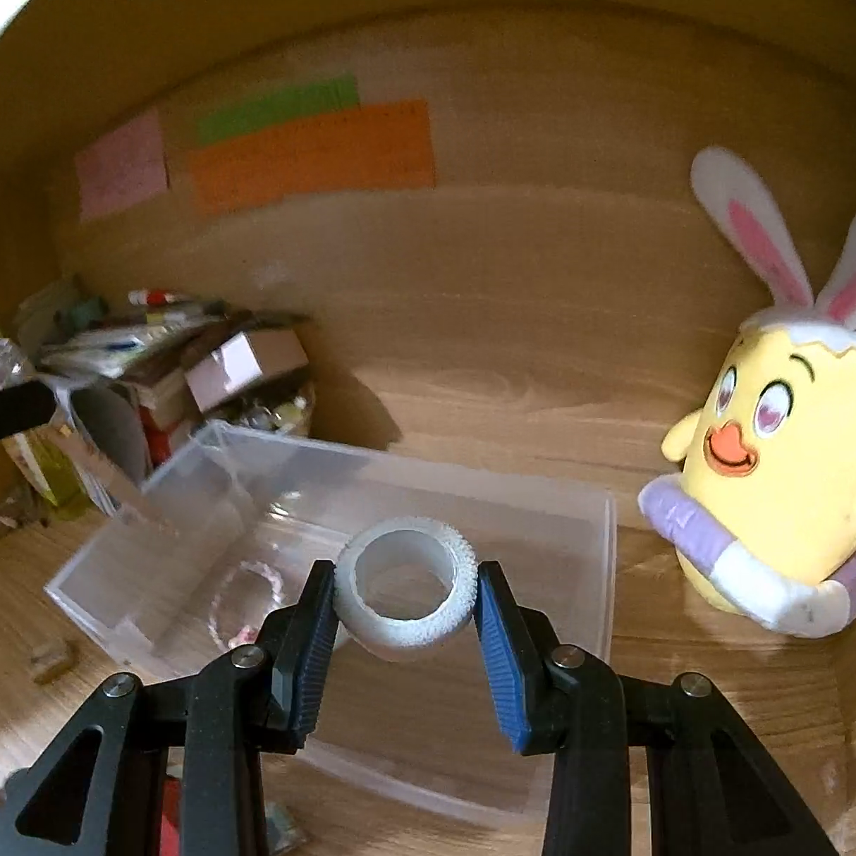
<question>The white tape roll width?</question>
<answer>3.6 centimeters</answer>
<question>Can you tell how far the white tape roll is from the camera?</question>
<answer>12.2 centimeters</answer>
